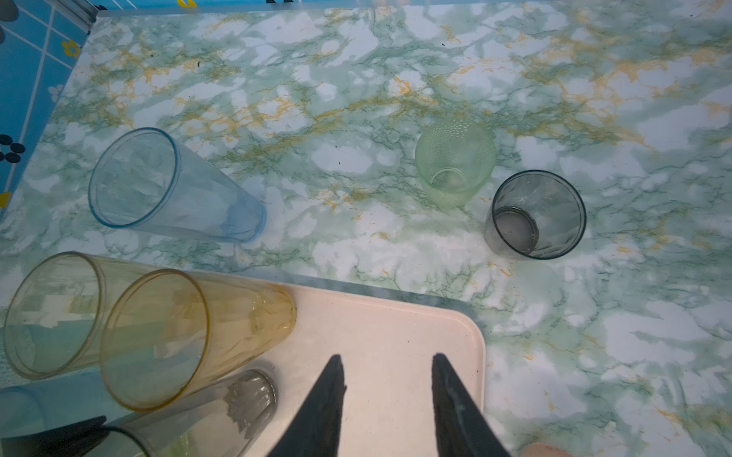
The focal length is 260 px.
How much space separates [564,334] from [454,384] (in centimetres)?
25.2

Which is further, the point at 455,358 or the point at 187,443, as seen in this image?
the point at 455,358

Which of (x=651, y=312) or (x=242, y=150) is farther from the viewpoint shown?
(x=242, y=150)

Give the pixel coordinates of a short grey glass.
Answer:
(535,215)

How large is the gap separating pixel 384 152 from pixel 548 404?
31.0 cm

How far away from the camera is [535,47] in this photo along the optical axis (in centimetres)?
34.8

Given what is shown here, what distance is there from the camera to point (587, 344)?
0.255 metres

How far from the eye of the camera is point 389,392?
26.9 cm

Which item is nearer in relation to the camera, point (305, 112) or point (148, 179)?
point (148, 179)

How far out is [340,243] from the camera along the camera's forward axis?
0.320 meters

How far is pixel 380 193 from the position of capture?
32.9 centimetres

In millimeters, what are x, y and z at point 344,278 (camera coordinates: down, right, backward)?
(63, -42, -309)

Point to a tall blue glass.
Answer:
(158, 186)

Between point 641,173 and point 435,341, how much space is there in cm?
29.0

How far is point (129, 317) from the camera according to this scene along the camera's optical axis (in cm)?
18.9

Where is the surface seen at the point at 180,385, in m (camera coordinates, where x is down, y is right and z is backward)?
(0.114, -0.151, -0.193)

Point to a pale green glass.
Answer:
(456, 162)

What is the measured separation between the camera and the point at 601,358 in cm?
25.0

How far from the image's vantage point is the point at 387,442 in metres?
0.259

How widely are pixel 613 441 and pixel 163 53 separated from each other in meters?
0.790
